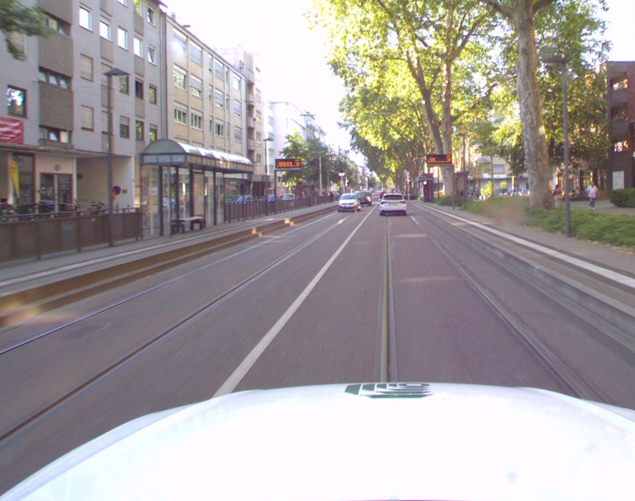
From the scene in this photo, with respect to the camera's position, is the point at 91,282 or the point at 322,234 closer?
the point at 91,282

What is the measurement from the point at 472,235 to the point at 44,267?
9.74 metres

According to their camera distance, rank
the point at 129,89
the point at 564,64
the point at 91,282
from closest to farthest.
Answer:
the point at 91,282 < the point at 564,64 < the point at 129,89

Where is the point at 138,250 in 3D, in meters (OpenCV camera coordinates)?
(-3.94, -0.06, 12.31)

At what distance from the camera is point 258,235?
18926 millimetres

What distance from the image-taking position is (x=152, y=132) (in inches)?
1513

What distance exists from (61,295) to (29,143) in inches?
794

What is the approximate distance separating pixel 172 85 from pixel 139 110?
5.68 meters

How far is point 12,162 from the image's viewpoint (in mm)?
23448

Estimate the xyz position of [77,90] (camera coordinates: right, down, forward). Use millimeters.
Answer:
(-12563, -8501, 28452)

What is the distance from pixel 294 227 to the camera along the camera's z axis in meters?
23.8

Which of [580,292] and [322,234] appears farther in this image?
[322,234]

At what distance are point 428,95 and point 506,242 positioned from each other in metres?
32.0

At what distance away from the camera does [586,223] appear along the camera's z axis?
1199 cm

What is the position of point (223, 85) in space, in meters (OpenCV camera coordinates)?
(-9.18, -16.47, 51.85)

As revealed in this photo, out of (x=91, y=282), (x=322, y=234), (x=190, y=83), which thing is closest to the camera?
(x=91, y=282)

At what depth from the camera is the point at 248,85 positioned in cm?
6283

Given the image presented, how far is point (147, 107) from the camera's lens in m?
36.2

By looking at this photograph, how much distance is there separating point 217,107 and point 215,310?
45907 mm

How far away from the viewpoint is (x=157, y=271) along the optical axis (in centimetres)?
1093

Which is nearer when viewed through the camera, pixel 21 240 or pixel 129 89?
pixel 21 240

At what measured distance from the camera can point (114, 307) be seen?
800 cm

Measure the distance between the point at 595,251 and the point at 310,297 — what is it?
18.4 feet
